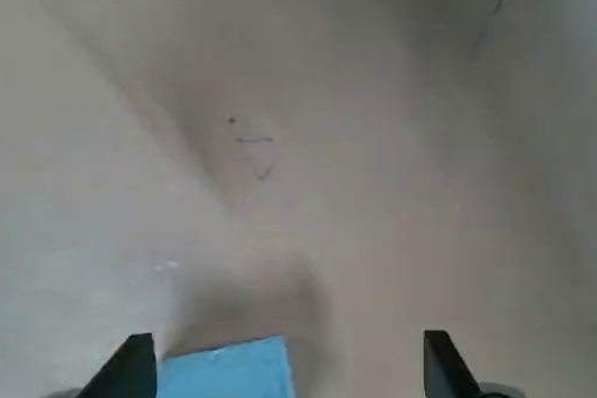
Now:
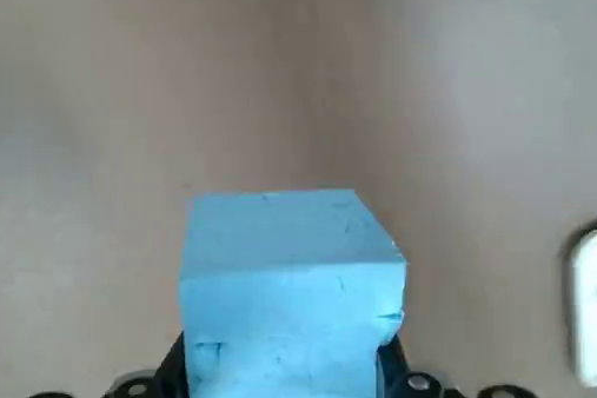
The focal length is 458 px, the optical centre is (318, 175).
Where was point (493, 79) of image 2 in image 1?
out of view
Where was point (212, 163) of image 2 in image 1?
[340, 78]
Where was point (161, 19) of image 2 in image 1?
out of view
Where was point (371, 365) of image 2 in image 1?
moved
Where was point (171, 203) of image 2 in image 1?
[286, 169]
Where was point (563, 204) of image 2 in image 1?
out of view
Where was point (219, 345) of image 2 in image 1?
moved
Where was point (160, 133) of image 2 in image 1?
[241, 43]
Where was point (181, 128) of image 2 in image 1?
[275, 25]
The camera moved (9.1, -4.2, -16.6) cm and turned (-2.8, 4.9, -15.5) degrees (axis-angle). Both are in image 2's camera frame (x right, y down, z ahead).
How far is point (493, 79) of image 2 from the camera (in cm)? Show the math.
Match in image 1: out of view, so can't triangulate
Depth by eye ≈ 39.2 cm
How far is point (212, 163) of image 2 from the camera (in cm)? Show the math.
Match in image 1: (340, 78)
Lens distortion: small
Corrected for the turn = (340, 78) rotated by (2.8, -4.9, 15.5) degrees = (330, 59)
Parallax in x = 330 − 212 = 118 px
Pixels from centre = 330 − 318 = 12 px
Depth = (focal length × move right − pixels from centre × move ahead) ÷ parallax = (458 × 9.1 − 12 × (-16.6)) ÷ 118 = (4167.8 − (-199.2)) ÷ 118 = 4367 ÷ 118 = 37.0 cm
